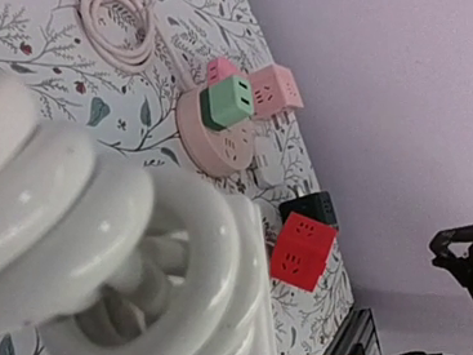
In a Cartesian frame with y pointing up over the image, would subtracting the y of the pink cube located at x=275, y=89 from the y of the red plug located at x=303, y=247 give a negative or positive number?
1) positive 2) negative

2

Knock the red plug located at x=303, y=247 into the green cube located at x=228, y=98: which way does the green cube located at x=228, y=98 go on camera, right or left?
1) left 2) right

1

Would it be false to say the green cube located at x=228, y=98 is to the left of the red plug located at x=303, y=247 from the camera's view?
1) yes 2) no

2

